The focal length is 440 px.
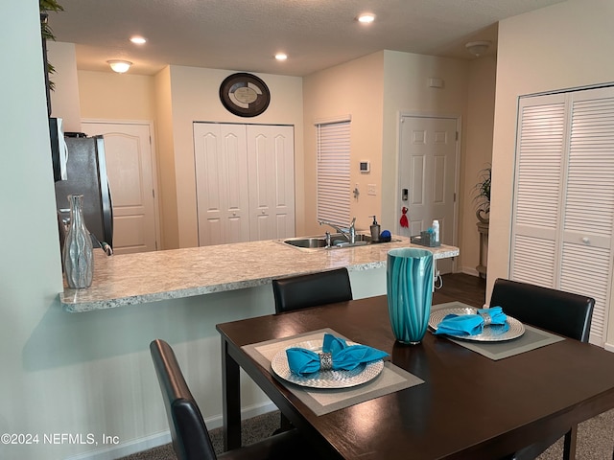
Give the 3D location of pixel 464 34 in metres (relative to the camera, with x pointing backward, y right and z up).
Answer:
(-4.09, 1.46, 1.80)

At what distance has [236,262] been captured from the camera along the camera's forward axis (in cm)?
252

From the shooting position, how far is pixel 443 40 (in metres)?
4.28

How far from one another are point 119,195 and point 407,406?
5404 mm

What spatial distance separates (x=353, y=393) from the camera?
47.3 inches

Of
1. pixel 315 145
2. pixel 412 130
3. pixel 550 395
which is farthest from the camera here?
pixel 315 145

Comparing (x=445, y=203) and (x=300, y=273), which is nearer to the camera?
(x=300, y=273)

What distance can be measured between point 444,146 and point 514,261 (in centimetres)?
191

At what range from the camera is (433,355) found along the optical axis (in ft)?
4.77

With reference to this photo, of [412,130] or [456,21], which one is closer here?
[456,21]

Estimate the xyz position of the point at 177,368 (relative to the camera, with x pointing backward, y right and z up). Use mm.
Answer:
(-1155, -336, -361)

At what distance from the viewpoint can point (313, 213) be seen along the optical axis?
616 cm

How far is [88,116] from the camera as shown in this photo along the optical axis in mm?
5422

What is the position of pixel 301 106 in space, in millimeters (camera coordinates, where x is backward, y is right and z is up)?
(-6113, -73, 1698)

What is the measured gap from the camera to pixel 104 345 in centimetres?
210

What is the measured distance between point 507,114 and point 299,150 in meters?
3.08

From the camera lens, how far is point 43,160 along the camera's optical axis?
5.90 feet

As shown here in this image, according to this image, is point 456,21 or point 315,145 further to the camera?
point 315,145

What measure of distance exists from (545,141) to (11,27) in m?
3.45

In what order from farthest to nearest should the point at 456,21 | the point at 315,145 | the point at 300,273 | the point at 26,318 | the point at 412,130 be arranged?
1. the point at 315,145
2. the point at 412,130
3. the point at 456,21
4. the point at 300,273
5. the point at 26,318

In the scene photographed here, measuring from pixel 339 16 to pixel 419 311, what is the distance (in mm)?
2854

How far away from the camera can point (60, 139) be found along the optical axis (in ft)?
6.32

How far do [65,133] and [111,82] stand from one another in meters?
2.03
